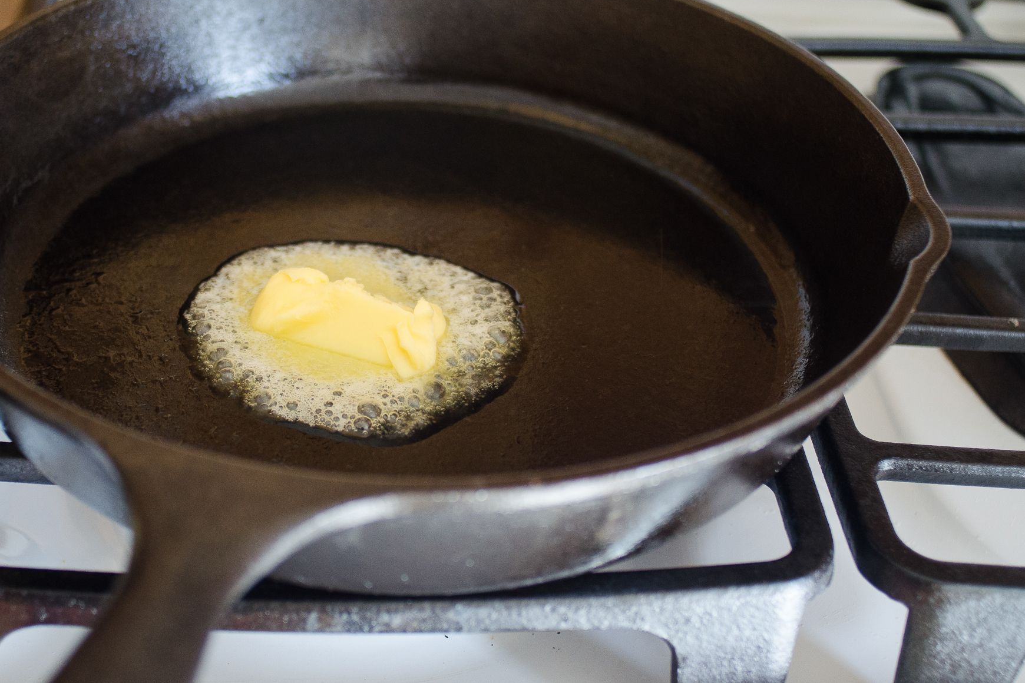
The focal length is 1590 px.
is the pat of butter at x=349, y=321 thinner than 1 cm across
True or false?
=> false
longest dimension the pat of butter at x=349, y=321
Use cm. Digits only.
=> 5.8
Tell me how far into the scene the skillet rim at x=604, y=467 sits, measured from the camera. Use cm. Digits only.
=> 38.7
